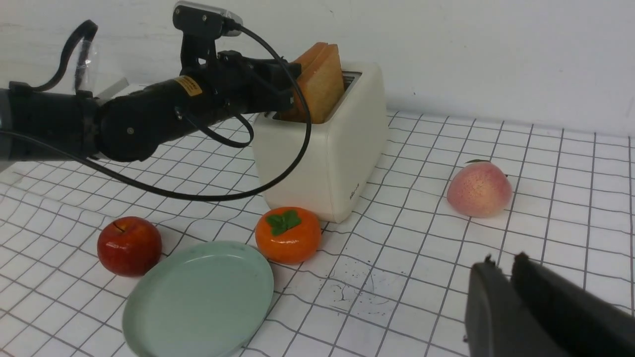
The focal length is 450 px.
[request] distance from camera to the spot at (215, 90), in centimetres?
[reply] 46.4 cm
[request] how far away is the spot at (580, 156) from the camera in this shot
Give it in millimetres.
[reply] 693 mm
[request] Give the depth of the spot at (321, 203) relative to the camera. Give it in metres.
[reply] 0.601 m
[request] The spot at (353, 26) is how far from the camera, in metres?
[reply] 0.819 m
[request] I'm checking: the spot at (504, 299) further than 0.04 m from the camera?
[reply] yes
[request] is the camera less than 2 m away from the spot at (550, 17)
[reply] yes
